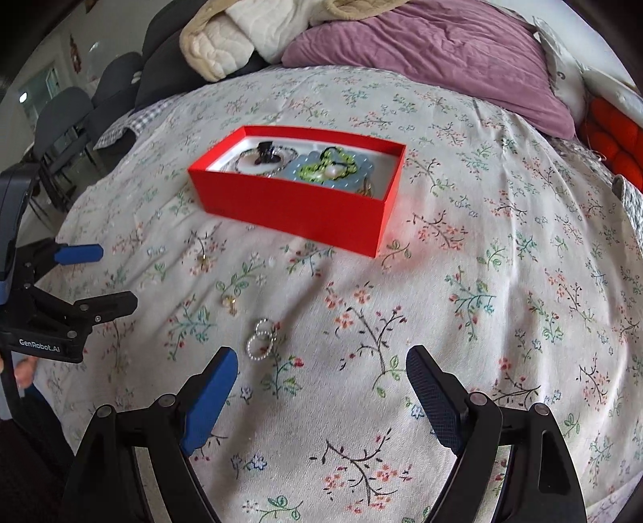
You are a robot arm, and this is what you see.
As the crow flies, the surface at x=173, y=250 to the surface at x=466, y=249 is 264 millimetres.
As the crow flies, the surface at x=447, y=338 to the surface at x=242, y=242 is 176 millimetres.
As the crow flies, the surface at x=451, y=353 to the surface at x=122, y=293 is 233 millimetres.
Between the surface at x=451, y=353 and the surface at x=242, y=242, the one more in the foreground is the surface at x=451, y=353.
In this photo, of the surface at x=122, y=293 and the surface at x=173, y=250, the one closer to the camera is the surface at x=122, y=293.
Of the pair the surface at x=466, y=249 and the surface at x=447, y=338, the one farther out is the surface at x=466, y=249.
The surface at x=356, y=415 sits 125 millimetres from the camera.
